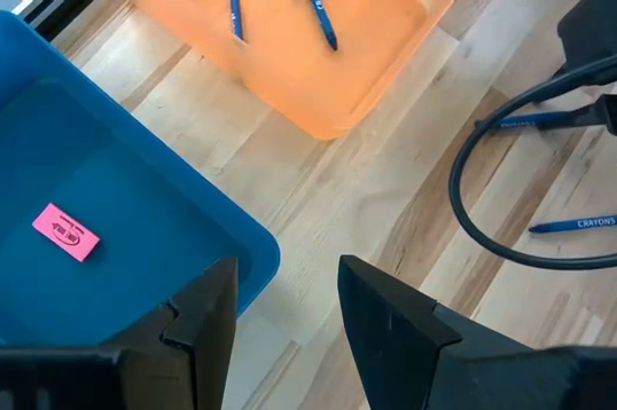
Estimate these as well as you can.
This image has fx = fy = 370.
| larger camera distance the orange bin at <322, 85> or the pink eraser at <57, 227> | The orange bin |
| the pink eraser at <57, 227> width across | 2cm |
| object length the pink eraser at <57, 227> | 5cm |
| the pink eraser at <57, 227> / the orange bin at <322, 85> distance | 24cm |
